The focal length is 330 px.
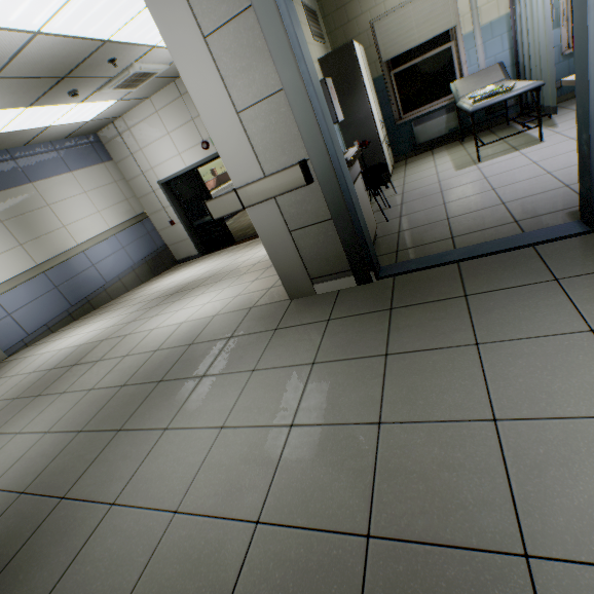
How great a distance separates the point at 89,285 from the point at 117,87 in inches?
164

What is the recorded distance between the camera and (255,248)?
7295 millimetres

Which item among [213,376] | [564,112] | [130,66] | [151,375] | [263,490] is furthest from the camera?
[130,66]

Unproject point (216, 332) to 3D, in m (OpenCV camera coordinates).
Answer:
(-0.81, 0.36, 3.30)

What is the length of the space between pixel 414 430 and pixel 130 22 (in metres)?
5.58

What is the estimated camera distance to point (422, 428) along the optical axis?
1502 mm

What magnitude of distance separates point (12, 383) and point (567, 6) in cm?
995

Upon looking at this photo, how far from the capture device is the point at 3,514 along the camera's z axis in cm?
221

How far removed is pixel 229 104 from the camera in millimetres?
2424

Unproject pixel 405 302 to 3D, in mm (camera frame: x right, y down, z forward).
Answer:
(799, 43, 2410)

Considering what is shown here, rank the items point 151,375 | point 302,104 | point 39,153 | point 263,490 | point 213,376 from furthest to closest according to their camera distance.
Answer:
1. point 39,153
2. point 151,375
3. point 213,376
4. point 302,104
5. point 263,490

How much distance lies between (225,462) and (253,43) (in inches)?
104

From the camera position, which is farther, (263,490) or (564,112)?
(564,112)

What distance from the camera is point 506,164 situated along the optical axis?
4057mm

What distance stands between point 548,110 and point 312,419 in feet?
17.9

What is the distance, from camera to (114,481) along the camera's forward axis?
204cm

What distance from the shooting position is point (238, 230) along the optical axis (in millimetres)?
10730

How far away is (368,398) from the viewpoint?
1783mm

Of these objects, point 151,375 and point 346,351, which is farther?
point 151,375

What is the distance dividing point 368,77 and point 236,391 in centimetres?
562

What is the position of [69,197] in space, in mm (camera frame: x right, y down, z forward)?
(-5203, -2264, 7593)

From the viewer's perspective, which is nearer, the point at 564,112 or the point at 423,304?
the point at 423,304

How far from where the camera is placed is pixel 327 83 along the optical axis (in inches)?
179
